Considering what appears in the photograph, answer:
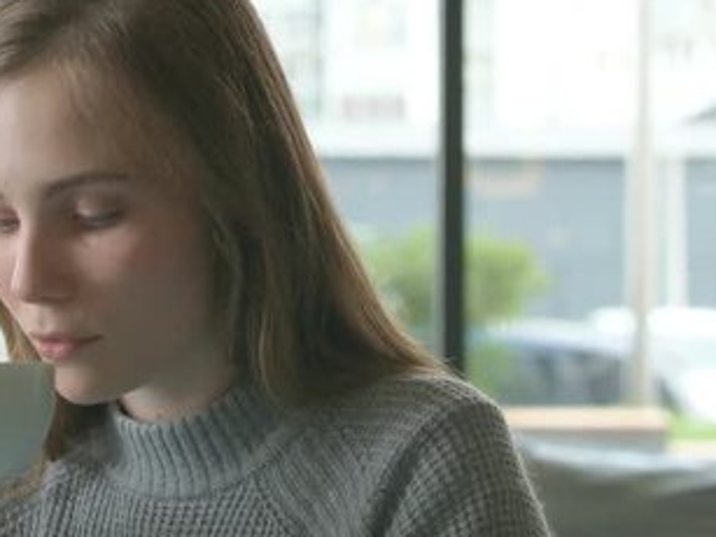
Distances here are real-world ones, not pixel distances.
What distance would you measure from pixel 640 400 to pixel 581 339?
197 mm

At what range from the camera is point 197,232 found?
98 centimetres

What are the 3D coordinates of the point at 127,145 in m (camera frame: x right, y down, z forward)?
(-0.13, -0.07, 0.95)

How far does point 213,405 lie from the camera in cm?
105

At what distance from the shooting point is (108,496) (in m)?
1.07

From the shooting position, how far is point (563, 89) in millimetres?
3812

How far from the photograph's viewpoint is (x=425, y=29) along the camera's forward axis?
379 cm

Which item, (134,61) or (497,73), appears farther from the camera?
(497,73)

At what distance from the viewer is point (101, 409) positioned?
1124mm

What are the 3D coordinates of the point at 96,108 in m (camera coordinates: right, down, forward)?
(-0.15, -0.09, 0.94)

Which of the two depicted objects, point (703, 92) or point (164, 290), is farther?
point (703, 92)

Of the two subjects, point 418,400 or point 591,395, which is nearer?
point 418,400

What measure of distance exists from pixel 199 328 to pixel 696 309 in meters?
2.96

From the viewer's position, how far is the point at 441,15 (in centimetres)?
371

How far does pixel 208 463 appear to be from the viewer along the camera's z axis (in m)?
1.04

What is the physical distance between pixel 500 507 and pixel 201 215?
242 mm

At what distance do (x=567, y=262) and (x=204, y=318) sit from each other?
113 inches

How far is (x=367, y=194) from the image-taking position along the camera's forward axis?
3.80 meters

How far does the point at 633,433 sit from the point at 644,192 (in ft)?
1.81

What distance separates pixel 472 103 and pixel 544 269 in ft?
1.34

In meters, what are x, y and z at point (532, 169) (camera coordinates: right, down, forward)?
(0.40, -0.22, 3.79)
